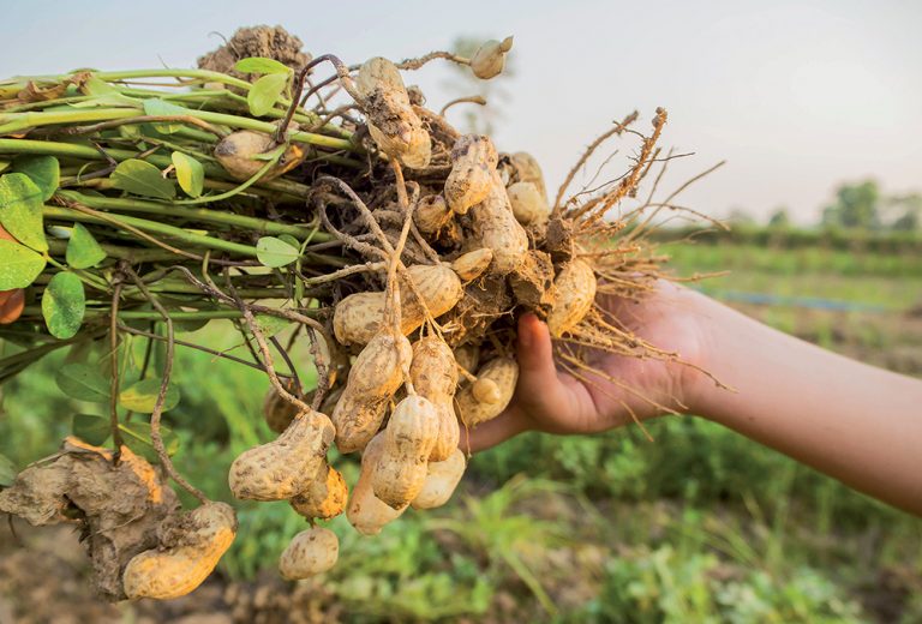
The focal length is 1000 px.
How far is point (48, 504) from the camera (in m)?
0.304
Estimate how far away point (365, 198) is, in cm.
33.5
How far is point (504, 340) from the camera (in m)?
0.373
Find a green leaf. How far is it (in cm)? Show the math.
Location: (64, 305)
Opposite edges: (63, 339), (65, 273)
Size in pixels = √((65 - 63)² + (339 - 273)²) = 66 px
True size ≈ 2.0 cm
Distance from the camera = focal length · true size / size in pixels = 1000 · 2.0 / 66 = 30.3 cm
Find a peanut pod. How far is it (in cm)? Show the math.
Location: (373, 305)
Opposite edges: (333, 329), (460, 280)
Size in pixels = √((460 - 333)² + (329 - 280)²) = 136 px
True size ≈ 4.1 cm
Distance from the camera = focal length · true size / size in pixels = 1000 · 4.1 / 136 = 30.1 cm
